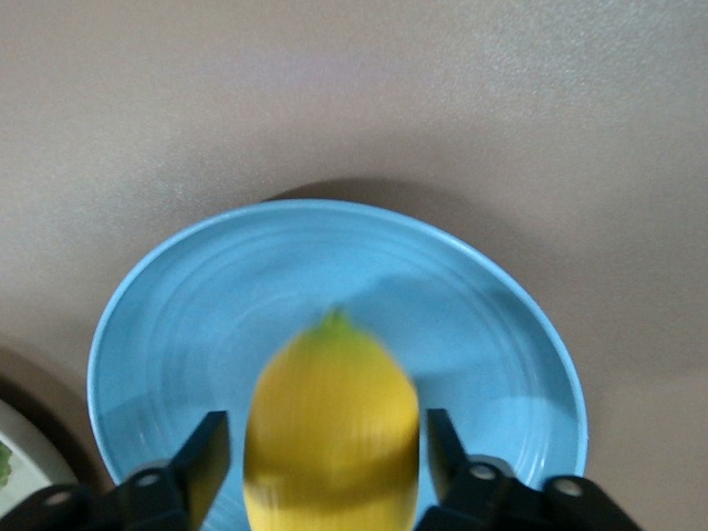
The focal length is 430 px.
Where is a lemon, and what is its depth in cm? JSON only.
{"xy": [332, 431], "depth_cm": 13.2}
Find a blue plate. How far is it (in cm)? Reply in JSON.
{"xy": [221, 310], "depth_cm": 18.7}
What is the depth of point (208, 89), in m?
0.169
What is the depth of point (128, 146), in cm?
18.2
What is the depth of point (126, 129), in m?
0.180
